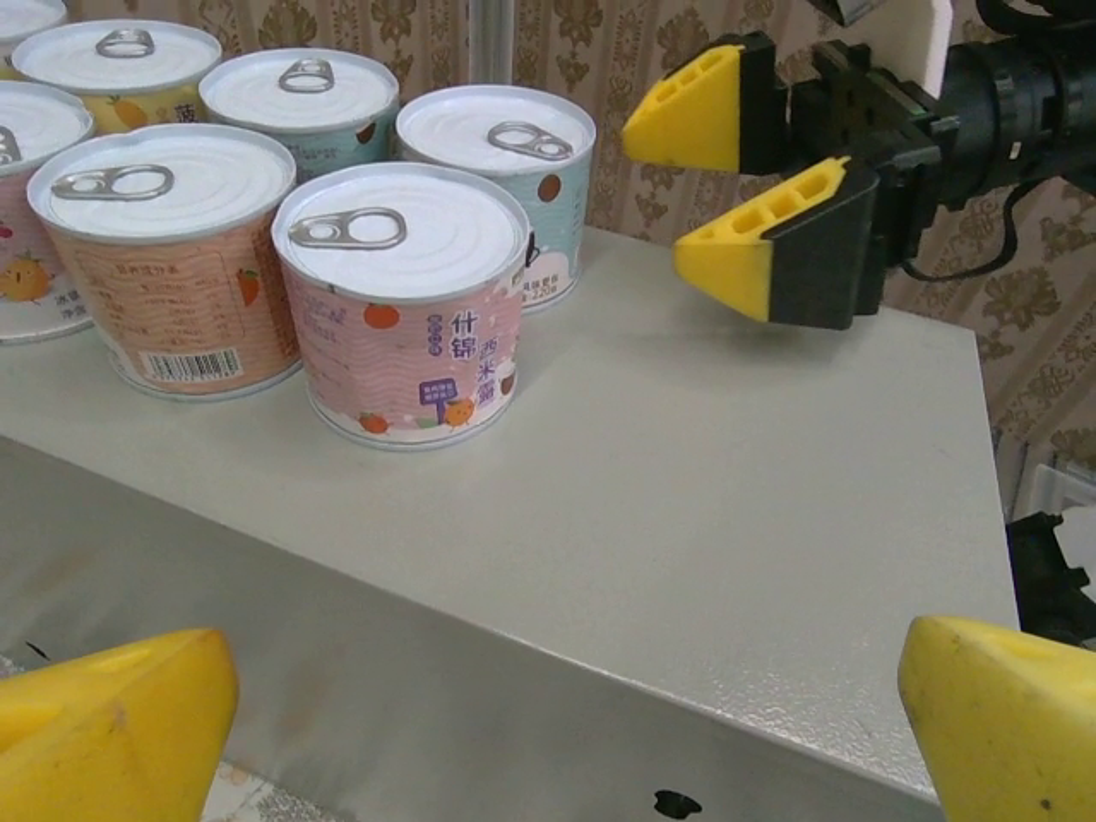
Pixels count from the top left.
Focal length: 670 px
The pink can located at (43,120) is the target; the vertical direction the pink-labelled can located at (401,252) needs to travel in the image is up.
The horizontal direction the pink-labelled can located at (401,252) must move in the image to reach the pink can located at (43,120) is left.
